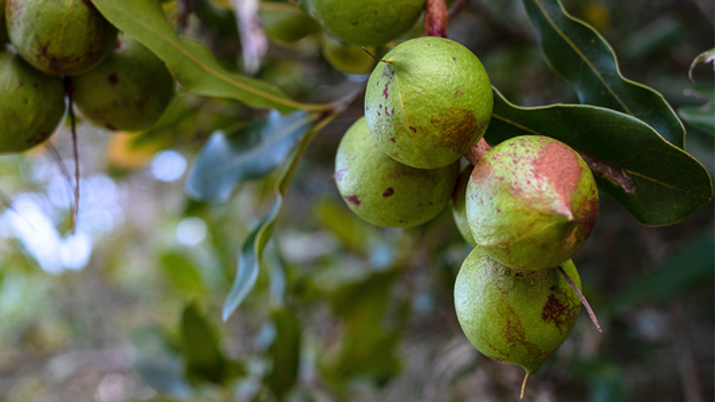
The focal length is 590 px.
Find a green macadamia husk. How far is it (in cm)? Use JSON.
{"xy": [531, 203], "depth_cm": 12.8}
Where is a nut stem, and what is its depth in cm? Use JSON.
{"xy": [74, 150], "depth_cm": 18.5}
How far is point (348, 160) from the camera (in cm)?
16.6
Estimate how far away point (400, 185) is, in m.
0.160
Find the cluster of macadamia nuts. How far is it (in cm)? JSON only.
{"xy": [486, 194], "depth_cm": 13.4}
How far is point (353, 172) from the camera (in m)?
0.164
